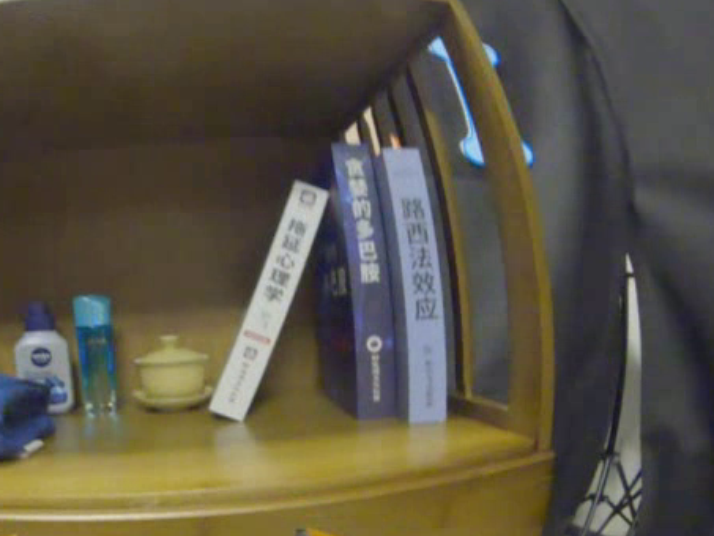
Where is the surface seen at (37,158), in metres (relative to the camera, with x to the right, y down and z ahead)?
(-0.389, -0.178, 0.557)

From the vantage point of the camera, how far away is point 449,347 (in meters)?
0.43

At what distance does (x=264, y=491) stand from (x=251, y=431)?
14.4 cm

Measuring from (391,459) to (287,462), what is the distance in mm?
69

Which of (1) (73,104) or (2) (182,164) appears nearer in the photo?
(1) (73,104)

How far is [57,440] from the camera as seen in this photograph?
0.35 m

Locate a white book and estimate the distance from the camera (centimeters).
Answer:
(268, 303), 45.9 centimeters

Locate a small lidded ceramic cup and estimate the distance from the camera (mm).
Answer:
(172, 371), 479 mm

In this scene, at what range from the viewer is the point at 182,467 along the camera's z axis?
29.6 centimetres

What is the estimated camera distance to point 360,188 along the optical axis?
461 mm

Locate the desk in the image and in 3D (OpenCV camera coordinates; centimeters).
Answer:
(249, 453), at (-7.0, 14.9, 33.6)

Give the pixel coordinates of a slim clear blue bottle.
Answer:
[93, 350]

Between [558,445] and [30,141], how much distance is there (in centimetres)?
99.6

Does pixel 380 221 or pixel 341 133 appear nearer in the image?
pixel 380 221

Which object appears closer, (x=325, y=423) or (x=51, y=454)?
(x=51, y=454)

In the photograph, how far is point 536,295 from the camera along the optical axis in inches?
13.25

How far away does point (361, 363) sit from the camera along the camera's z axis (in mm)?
433

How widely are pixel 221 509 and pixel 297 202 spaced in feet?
1.06

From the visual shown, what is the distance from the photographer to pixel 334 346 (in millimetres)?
511

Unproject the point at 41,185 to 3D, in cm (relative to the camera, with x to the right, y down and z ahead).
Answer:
(-38.3, -13.5, 55.9)

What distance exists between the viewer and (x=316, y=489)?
10.68 inches
